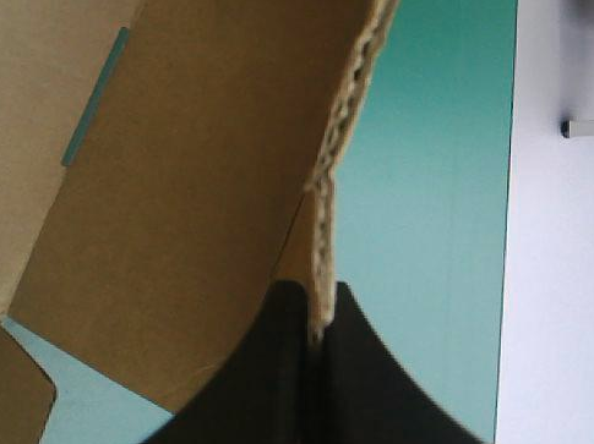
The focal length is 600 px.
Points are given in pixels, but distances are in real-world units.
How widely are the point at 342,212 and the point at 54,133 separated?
16.3 centimetres

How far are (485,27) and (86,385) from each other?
1.072ft

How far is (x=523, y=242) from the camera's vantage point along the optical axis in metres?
1.577

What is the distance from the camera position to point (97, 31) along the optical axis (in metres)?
0.254

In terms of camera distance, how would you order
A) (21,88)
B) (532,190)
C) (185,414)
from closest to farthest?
(185,414) < (21,88) < (532,190)

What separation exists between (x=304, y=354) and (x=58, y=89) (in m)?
0.196

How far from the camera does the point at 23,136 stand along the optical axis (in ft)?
0.813

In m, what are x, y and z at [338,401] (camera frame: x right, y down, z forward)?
(0.005, 0.023, 0.080)

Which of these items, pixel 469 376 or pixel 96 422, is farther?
pixel 469 376

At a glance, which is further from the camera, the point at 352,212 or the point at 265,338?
the point at 352,212

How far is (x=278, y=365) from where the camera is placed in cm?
8.8

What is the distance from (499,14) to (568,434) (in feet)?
5.319

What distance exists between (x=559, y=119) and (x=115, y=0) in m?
1.600

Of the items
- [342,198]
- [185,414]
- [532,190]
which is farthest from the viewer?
[532,190]

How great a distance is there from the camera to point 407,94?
0.369 m

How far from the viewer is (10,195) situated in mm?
248

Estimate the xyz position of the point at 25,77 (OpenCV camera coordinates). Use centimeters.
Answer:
(-11.1, -5.9, 24.5)

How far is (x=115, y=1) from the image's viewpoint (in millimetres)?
256

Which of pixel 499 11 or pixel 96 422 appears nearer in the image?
pixel 96 422

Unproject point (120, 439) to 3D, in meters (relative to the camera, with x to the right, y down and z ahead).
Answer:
(-0.081, 0.100, 0.292)

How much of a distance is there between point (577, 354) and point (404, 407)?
1.845 meters

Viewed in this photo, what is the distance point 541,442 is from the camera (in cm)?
166.8

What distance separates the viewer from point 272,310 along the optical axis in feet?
0.346
